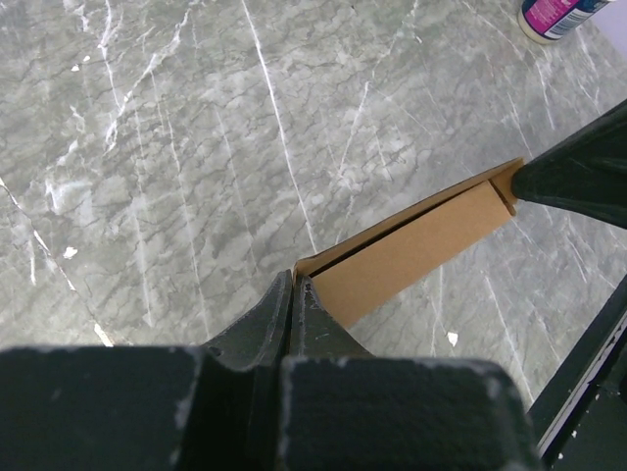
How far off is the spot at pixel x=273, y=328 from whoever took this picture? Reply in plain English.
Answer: About 9.1 cm from the camera.
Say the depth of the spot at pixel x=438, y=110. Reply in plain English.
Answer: It's 32.7 cm away.
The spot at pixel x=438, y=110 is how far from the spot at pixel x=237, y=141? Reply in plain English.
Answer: Approximately 17.8 cm.
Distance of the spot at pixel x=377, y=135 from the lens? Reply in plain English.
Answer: Close to 29.9 cm.
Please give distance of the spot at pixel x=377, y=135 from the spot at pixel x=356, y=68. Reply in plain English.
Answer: They're about 6.4 cm apart.
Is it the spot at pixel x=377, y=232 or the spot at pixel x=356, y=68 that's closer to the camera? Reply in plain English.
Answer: I'd say the spot at pixel x=377, y=232.
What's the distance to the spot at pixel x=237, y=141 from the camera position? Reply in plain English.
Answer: It's 26.1 cm away.
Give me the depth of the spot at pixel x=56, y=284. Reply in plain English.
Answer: The camera is 20.3 cm from the spot at pixel x=56, y=284.
